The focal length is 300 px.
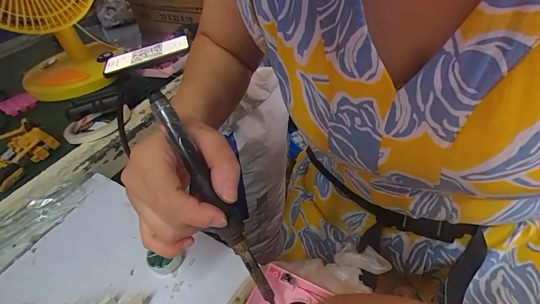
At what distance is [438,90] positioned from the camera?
0.188m

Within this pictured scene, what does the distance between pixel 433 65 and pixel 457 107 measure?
0.031 meters

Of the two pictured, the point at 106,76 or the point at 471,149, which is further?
the point at 106,76

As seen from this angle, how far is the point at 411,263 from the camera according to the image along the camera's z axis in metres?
0.337

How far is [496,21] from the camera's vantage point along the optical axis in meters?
0.160

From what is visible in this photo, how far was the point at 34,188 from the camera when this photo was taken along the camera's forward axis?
381 mm

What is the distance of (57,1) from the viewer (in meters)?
0.497

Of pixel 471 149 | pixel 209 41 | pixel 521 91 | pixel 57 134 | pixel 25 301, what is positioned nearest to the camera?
pixel 521 91

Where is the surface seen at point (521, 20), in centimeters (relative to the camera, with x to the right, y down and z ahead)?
(13.0, -6.8, 15.5)

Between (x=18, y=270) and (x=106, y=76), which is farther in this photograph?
(x=106, y=76)

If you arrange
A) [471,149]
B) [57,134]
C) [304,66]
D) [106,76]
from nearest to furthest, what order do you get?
[471,149]
[304,66]
[57,134]
[106,76]

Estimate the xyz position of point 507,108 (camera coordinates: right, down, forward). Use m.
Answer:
(0.138, -0.025, 0.175)

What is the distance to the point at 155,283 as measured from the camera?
11.65 inches

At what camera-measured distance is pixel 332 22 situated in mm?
208

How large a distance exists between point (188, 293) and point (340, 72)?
243 millimetres

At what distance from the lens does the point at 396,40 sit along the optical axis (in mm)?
209

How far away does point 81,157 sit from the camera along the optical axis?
41.8 cm

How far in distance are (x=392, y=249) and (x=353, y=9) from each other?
0.271 metres

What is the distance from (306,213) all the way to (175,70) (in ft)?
1.160

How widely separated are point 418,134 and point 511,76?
59 millimetres

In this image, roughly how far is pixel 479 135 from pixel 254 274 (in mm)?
178

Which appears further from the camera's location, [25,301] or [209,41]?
[209,41]

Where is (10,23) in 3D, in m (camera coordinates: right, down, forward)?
(-0.396, -0.197, 0.459)
